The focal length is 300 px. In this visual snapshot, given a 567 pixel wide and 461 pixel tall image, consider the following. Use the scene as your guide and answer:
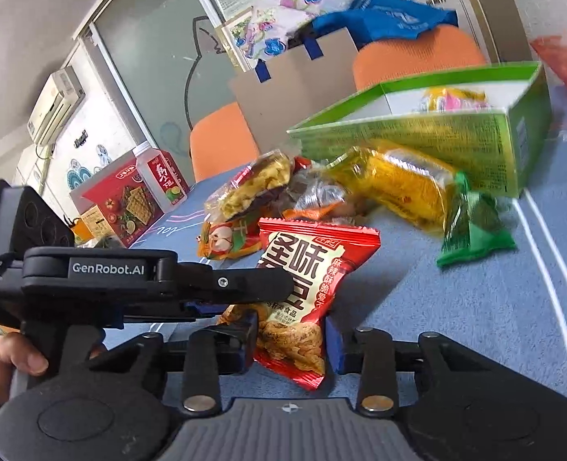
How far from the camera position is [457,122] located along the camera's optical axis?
17.7 centimetres

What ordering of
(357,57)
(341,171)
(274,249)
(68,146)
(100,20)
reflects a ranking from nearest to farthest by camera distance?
(274,249) < (341,171) < (357,57) < (100,20) < (68,146)

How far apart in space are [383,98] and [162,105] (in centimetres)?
127.0

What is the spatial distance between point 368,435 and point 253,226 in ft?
0.821

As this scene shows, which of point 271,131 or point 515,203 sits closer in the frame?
point 515,203

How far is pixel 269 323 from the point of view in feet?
0.419

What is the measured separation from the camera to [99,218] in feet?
1.695

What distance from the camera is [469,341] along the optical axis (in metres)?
0.115

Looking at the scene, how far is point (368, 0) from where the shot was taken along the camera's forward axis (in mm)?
735

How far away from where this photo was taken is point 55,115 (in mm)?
1481

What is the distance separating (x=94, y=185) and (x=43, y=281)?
547 mm

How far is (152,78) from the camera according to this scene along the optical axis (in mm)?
1273

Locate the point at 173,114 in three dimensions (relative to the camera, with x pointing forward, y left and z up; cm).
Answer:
(136.8, 54.9, 58.1)

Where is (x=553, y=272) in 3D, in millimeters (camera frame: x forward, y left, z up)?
(113, -144, -21)

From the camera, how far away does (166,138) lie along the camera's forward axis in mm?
1473

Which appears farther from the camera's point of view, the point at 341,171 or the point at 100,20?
the point at 100,20

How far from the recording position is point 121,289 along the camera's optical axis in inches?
3.57

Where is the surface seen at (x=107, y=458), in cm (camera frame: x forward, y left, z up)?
(3.4, 3.0, -3.8)

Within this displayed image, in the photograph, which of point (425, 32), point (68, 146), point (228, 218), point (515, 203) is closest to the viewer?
point (515, 203)

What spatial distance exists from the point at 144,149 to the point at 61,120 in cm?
172.4

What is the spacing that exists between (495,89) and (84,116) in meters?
2.143

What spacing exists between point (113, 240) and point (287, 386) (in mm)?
522

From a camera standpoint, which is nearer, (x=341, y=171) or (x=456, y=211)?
(x=456, y=211)
